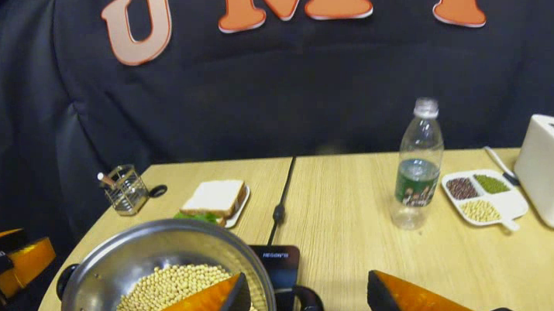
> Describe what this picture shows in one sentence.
A gripper with orange and black fingers is over a table holding a metal pot of pale beans, a sandwich, a bottle, a divided dish and a wire holder, with a dark cloth hung behind.
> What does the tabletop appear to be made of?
Light-coloured wood
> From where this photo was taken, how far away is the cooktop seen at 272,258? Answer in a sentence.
It's roughly 28.5 centimeters from the lens.
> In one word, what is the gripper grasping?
Nothing
